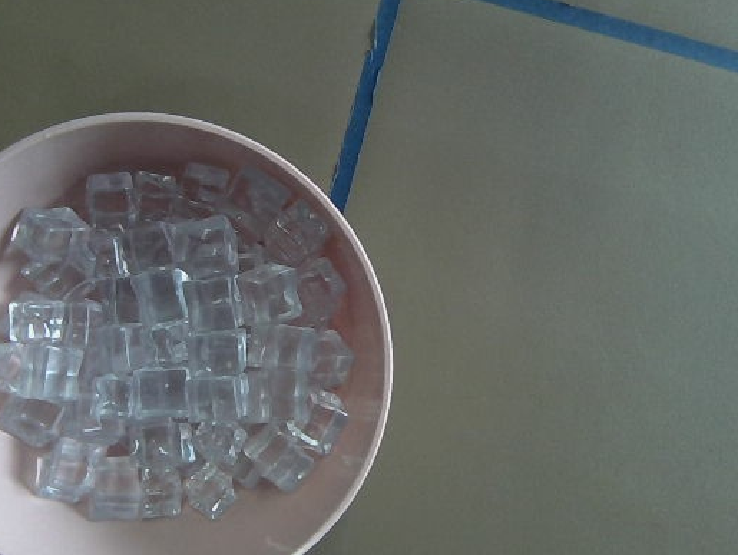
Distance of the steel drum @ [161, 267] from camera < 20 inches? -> This photo doesn't show any steel drum.
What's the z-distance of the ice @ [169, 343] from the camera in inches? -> approx. 11.8 inches
